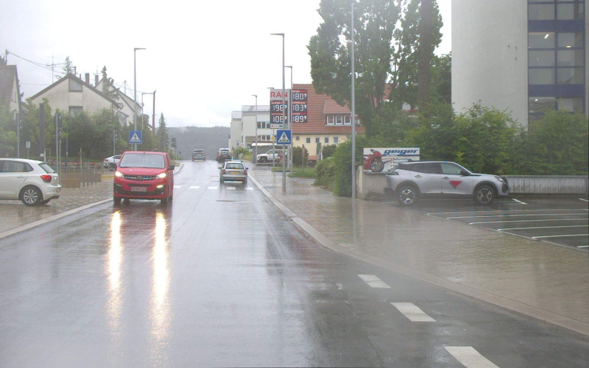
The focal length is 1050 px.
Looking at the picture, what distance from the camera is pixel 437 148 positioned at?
136 ft

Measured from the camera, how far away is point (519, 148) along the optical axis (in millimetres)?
40972

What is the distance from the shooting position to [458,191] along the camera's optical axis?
35357mm

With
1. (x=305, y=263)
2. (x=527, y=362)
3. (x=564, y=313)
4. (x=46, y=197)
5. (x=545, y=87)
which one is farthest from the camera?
(x=305, y=263)

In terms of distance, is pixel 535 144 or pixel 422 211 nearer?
pixel 422 211

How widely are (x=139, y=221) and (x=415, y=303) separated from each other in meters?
25.5

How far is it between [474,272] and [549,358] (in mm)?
6667

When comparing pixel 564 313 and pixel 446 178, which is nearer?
pixel 564 313

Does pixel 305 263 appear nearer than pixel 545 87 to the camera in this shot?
No

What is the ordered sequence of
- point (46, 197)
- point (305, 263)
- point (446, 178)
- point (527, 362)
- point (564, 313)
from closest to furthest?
point (527, 362) < point (564, 313) < point (46, 197) < point (446, 178) < point (305, 263)

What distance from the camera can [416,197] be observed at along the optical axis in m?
35.5

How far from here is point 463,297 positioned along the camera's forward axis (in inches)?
500

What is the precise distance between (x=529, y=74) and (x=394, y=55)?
914cm

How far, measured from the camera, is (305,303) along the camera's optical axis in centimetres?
5262

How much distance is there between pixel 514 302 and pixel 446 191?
23.7 meters

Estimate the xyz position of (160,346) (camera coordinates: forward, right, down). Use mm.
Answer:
(8724, -1094, 1371)

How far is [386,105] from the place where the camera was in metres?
54.8

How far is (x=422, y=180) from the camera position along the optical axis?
3546cm

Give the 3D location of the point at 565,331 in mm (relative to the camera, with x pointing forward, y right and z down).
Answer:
(9983, 2590, 1425)

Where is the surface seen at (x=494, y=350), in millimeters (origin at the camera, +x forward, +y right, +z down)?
(8673, 1665, 1394)

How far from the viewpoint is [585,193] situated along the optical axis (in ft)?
132

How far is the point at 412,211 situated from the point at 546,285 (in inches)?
873

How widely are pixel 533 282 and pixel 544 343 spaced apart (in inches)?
169
